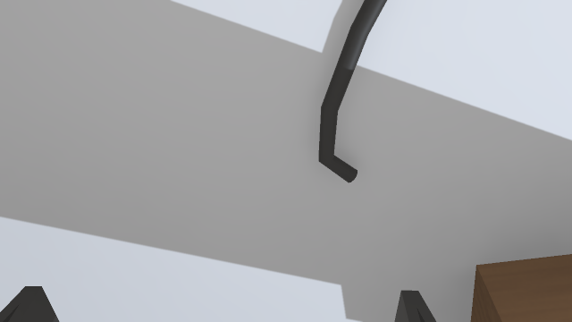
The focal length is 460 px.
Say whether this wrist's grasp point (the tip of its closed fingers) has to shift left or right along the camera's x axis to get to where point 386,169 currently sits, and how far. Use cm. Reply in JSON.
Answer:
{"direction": "right", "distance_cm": 3.6}

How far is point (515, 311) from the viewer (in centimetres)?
11.0

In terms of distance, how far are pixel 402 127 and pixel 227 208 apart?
0.045 metres

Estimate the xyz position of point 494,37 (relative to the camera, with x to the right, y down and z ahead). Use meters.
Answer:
(0.040, -0.024, 0.087)

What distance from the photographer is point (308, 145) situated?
10.1 cm

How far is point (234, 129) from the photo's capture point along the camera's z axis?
0.099 meters

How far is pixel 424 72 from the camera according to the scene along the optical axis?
91 mm

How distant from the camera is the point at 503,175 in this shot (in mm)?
106

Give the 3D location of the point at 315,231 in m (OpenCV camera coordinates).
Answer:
(0.008, 0.018, 0.116)

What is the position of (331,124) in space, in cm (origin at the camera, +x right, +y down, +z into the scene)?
(0.9, -0.7, 9.4)

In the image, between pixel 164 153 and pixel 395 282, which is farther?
pixel 395 282

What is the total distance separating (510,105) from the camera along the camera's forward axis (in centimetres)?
9.6

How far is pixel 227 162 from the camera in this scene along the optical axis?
104mm

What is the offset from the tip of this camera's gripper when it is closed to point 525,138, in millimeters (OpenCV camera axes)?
(66, -36, 5)

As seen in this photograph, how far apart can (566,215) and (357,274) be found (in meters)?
0.054

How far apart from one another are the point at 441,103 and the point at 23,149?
0.091m

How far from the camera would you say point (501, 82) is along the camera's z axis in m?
0.093

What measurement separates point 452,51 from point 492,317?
6.9cm

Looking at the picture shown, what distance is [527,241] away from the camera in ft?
0.388

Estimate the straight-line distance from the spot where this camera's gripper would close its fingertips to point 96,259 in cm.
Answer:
4.6

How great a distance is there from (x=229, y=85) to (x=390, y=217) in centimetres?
5.2

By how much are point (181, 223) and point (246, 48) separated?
0.049 metres
